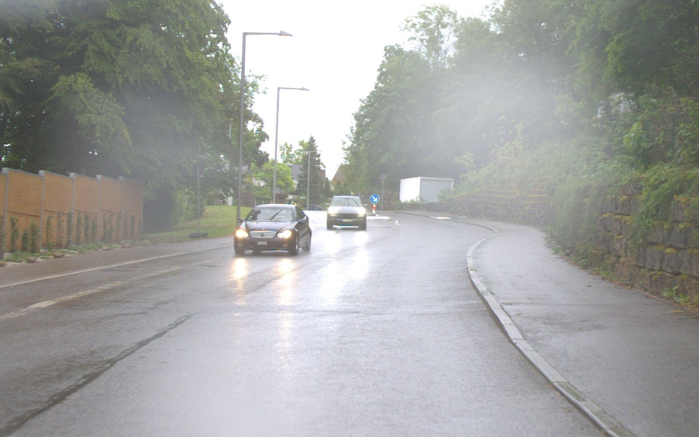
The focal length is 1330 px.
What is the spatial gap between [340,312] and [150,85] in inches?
816

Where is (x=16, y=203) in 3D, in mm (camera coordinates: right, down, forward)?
(-7103, -315, 28310)

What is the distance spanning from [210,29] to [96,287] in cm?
1795

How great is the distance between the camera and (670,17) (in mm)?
59416

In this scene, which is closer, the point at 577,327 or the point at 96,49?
the point at 577,327

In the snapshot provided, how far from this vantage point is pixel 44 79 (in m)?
40.6

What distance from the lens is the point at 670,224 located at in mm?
20420

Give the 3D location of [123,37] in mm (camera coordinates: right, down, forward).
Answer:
(-6424, -5103, 37763)

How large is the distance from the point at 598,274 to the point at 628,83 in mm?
30444

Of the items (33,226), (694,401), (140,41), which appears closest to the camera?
(694,401)

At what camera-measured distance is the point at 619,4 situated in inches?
1949

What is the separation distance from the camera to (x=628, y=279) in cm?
2349

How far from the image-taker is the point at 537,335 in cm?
1459

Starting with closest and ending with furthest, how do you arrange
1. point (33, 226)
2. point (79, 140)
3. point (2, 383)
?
point (2, 383) → point (33, 226) → point (79, 140)

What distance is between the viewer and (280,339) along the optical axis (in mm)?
14361

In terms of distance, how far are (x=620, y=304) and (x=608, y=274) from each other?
23.9 feet

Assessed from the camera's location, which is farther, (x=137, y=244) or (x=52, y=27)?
(x=52, y=27)

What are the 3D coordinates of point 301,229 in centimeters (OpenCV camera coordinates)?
(-130, 29, 3661)

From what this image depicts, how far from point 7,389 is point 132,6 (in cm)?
2947

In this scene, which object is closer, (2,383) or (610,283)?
(2,383)

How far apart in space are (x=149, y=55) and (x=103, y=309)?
20441mm

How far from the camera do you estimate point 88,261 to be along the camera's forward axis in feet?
94.7

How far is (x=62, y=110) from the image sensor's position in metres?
41.0
